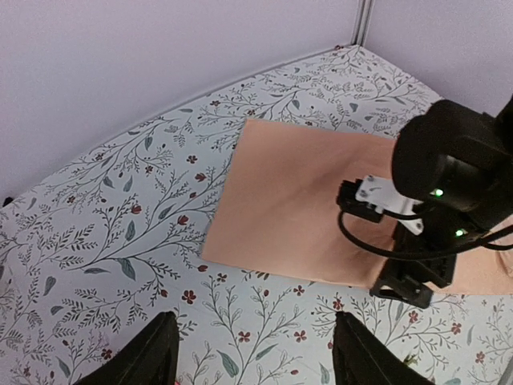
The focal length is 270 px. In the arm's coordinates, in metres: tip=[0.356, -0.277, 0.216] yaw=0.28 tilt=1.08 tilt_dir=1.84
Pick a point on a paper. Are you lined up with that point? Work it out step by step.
Paper: pixel (275, 226)
Spot straight below the gripper: (251, 350)
Offset right in the image ~ 0.030 m
Offset up in the image ~ 0.156 m
Image right, in the arm's axes = (cos(yaw), sin(yaw)) = (cos(0.28), sin(0.28)) = (0.961, 0.276)
Image up, in the arm's axes = (-sin(yaw), cos(yaw)) = (-0.276, 0.961)
Move = offset right * image right + offset up * image up = 0.030 * (0.961, 0.276) + 0.156 * (-0.276, 0.961) = (-0.014, 0.158) m
Goal = tip + move = (0.356, -0.277) + (-0.014, 0.158) = (0.342, -0.119) m
Length of the move = sqrt((-0.014)**2 + 0.158**2) = 0.159 m
Lined up (within 0.02 m)? 0.159 >= 0.02, so no
